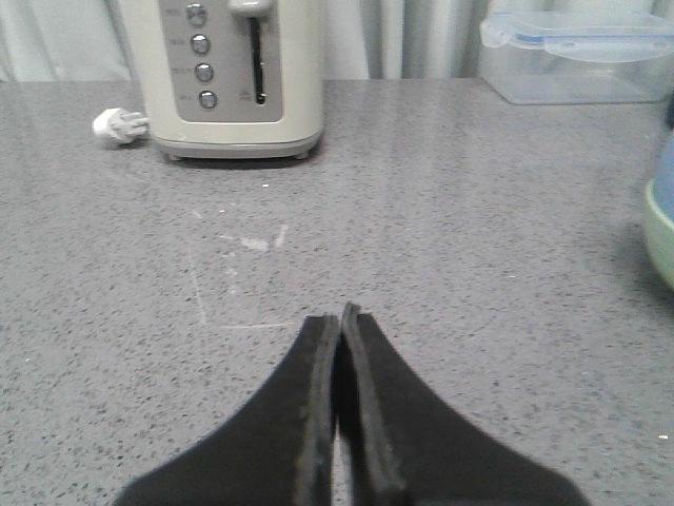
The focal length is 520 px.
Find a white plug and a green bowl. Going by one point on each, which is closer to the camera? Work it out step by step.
White plug: pixel (118, 125), depth ~ 46.1 cm
Green bowl: pixel (658, 227), depth ~ 28.4 cm
Depths: 28.4 < 46.1
Closer to the camera: green bowl
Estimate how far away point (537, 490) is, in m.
0.058
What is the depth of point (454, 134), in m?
0.516
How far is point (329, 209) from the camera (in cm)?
39.1
